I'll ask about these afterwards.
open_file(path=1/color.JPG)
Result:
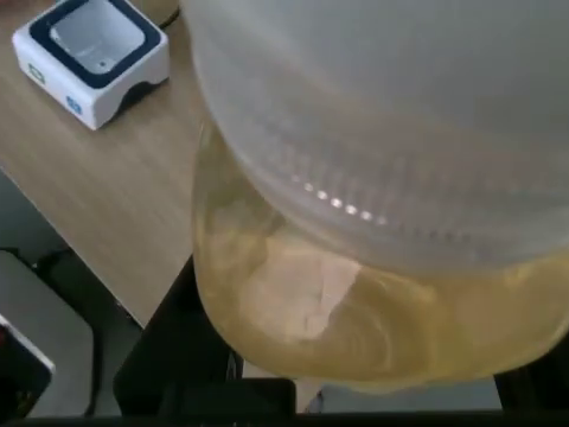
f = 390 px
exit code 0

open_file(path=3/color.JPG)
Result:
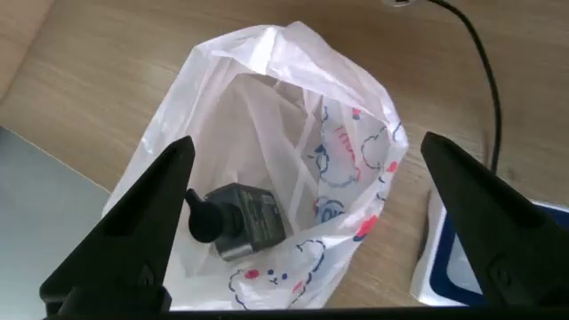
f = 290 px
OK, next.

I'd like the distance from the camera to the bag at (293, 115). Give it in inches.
around 13.6 inches
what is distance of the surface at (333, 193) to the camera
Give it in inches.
around 12.3 inches
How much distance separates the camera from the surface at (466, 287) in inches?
around 8.8 inches
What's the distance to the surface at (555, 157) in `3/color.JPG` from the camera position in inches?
around 10.7 inches
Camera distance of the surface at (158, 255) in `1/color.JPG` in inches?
around 16.4 inches
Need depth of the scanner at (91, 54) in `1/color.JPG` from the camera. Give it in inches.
around 15.5 inches
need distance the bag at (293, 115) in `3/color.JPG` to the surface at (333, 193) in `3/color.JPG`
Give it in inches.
around 4.0 inches
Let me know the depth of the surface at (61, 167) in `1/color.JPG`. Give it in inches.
around 16.2 inches
